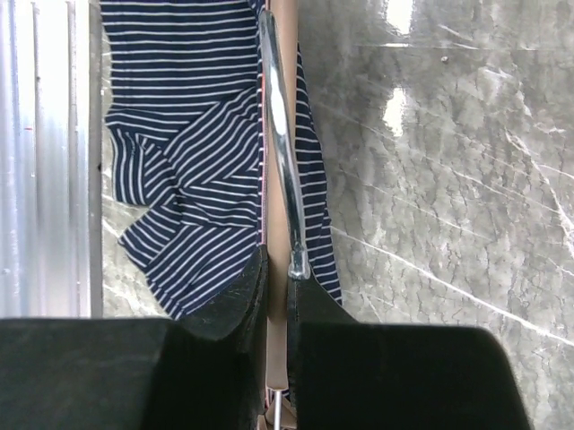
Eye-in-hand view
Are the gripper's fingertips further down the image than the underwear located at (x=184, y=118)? yes
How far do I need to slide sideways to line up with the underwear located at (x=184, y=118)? left by 7.7 cm
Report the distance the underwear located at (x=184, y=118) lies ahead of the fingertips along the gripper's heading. 13.9 cm
